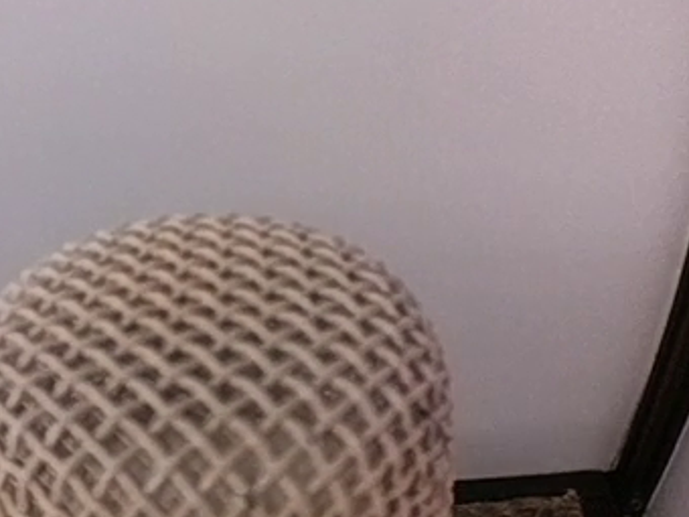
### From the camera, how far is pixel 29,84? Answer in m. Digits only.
0.35

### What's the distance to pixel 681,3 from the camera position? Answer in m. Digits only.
0.34

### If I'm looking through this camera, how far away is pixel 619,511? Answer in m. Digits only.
0.51

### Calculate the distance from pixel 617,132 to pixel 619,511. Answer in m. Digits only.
0.30

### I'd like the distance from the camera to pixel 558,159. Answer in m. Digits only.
0.39

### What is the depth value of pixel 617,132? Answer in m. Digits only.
0.38

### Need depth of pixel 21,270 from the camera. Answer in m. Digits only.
0.40

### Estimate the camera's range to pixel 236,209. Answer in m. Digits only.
0.39

